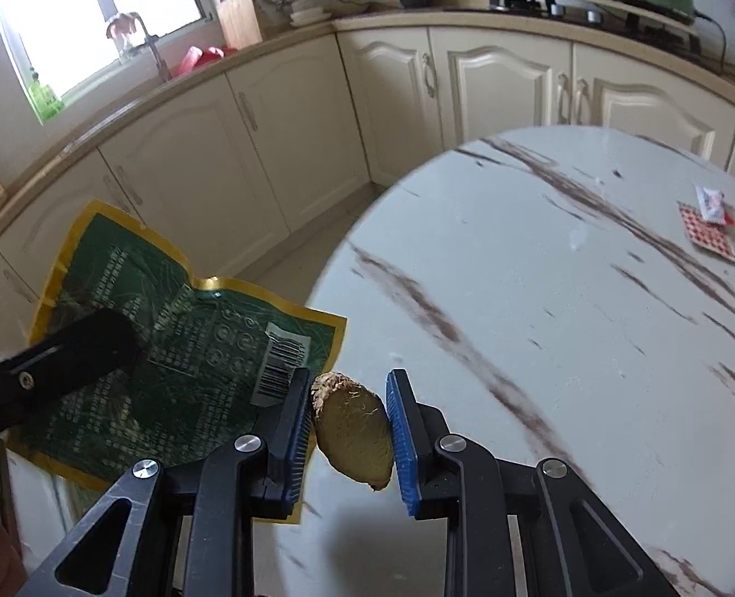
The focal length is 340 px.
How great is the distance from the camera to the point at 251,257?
1.156 m

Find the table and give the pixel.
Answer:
(570, 323)

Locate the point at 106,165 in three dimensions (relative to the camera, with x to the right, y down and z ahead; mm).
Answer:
(-682, -351, 653)

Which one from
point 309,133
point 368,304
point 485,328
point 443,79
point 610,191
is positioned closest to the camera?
point 485,328

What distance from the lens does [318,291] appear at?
19.6 centimetres

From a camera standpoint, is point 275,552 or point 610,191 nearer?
point 275,552

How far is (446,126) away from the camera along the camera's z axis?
90.8 cm

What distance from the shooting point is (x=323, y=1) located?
1.182m

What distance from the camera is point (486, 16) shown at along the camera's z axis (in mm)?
551

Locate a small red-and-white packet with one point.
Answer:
[708,218]

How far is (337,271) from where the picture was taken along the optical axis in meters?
0.203

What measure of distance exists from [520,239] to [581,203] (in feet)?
0.232

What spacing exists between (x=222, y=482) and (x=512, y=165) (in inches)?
11.14

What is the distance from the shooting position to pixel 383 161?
1.227 metres

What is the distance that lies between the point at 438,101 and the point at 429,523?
101.5 cm

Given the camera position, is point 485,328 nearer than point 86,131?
Yes

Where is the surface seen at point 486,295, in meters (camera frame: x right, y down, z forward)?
(0.063, -0.001, 0.173)

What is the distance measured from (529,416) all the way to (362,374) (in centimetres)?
7.9

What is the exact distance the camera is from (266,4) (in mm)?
1085
